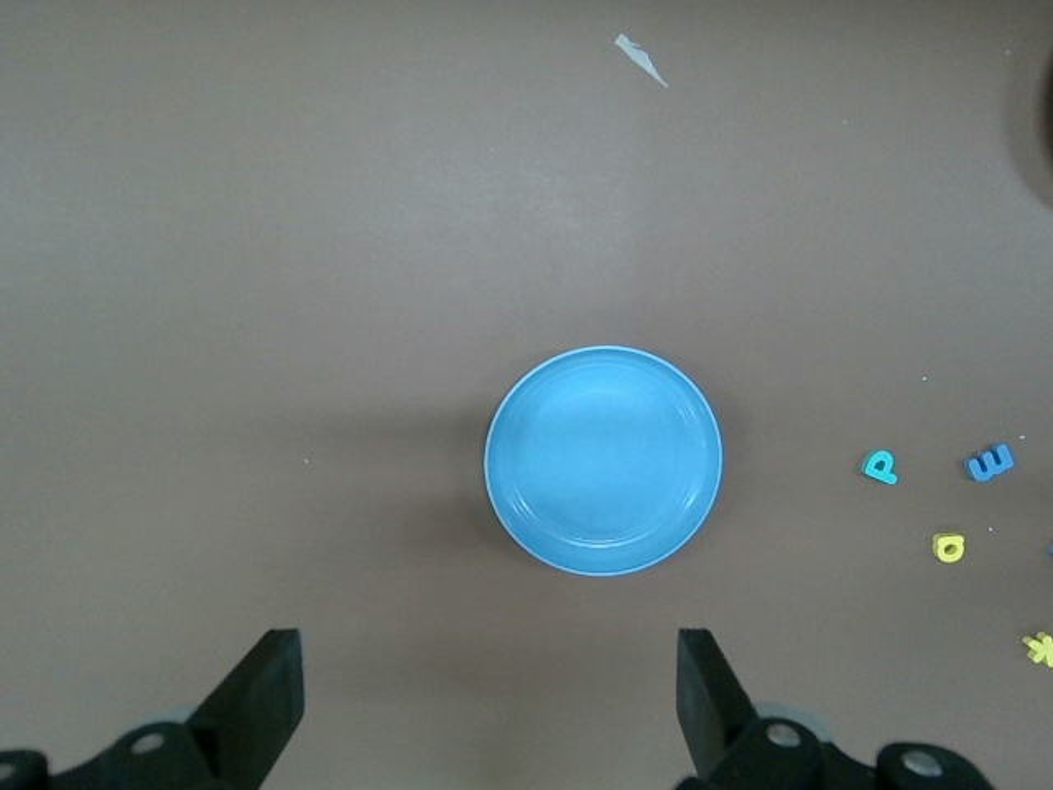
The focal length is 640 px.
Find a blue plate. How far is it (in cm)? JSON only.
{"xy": [604, 456], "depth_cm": 54.4}
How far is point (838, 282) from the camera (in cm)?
53.3
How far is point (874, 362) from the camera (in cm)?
54.5
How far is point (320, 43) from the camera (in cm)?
49.2
